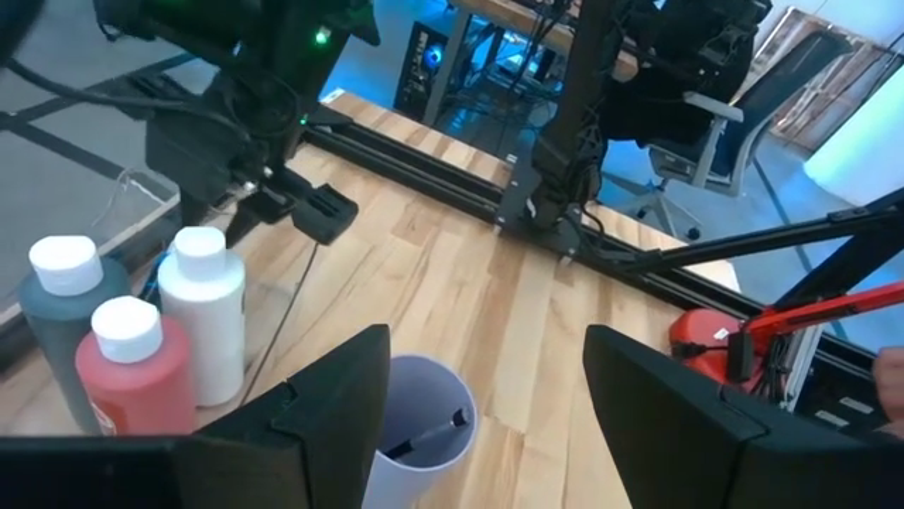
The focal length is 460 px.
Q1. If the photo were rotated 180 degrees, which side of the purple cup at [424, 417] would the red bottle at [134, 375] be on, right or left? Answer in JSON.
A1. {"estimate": "right"}

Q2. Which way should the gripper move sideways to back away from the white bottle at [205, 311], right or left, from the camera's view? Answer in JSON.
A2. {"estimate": "right"}

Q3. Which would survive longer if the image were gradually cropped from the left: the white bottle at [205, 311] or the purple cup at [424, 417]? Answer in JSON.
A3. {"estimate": "the purple cup"}

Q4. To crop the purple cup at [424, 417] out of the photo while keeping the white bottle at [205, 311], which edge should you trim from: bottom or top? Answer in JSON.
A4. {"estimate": "bottom"}

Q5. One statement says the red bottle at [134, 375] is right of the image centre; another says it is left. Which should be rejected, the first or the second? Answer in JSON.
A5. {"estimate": "the first"}

